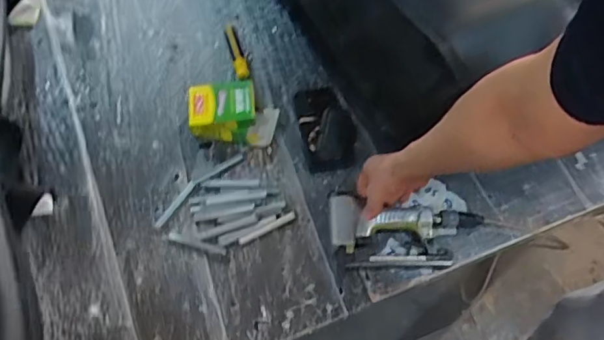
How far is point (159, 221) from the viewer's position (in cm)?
86.9

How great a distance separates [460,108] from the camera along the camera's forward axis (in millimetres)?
567

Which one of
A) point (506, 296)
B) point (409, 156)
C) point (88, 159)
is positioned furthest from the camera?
point (506, 296)

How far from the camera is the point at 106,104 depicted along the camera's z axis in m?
0.95

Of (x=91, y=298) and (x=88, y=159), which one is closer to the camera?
(x=91, y=298)

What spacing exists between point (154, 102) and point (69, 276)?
1.118 ft

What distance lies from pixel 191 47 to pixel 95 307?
0.50 meters

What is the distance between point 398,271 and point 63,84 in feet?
2.25

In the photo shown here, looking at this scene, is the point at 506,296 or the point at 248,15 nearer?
the point at 248,15

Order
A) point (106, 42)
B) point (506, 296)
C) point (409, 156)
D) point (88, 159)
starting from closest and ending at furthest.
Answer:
point (409, 156) < point (88, 159) < point (106, 42) < point (506, 296)

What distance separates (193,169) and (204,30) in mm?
282

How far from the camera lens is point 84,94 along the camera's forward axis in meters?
0.94

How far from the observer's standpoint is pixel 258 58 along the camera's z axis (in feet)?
3.24

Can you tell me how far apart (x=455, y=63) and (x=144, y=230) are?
558 mm

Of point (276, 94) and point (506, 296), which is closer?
point (276, 94)

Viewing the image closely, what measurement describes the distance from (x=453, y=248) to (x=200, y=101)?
0.48 meters

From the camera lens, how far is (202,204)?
86.7 centimetres

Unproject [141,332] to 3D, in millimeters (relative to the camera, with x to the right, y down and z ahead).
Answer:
(-246, 249, 793)

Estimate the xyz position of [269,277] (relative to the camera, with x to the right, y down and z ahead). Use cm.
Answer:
(-5.3, 17.2, 83.0)

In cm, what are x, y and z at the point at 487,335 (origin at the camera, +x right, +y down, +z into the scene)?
(45.0, 40.1, 126.0)

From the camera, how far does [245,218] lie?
0.85 m

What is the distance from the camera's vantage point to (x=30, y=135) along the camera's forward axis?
0.91 meters

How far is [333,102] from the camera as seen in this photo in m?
0.95
